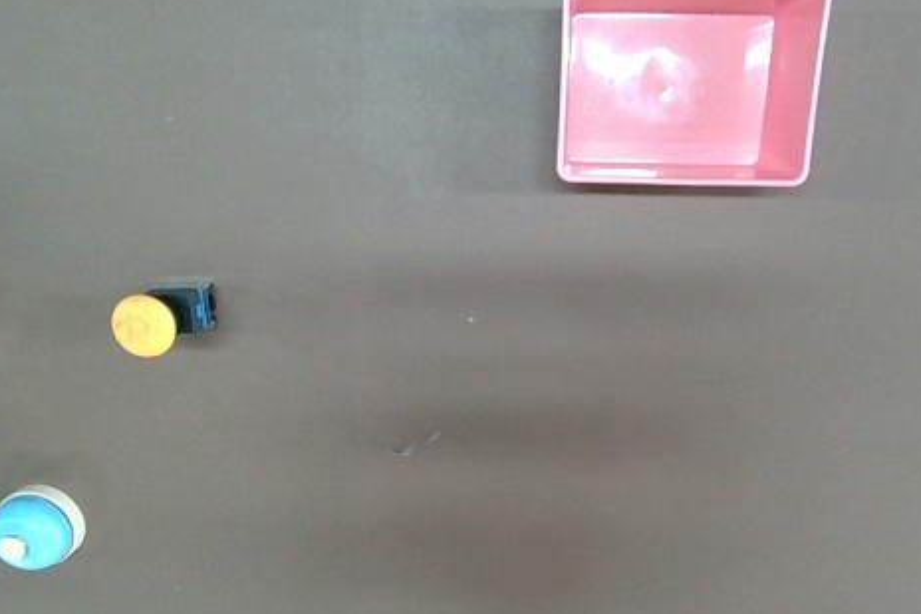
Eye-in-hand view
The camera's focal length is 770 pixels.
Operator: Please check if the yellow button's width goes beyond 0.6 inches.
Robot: Yep.
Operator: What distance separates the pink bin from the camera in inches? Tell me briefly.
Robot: About 19.2 inches.
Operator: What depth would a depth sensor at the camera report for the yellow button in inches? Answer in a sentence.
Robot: That's 18.2 inches.
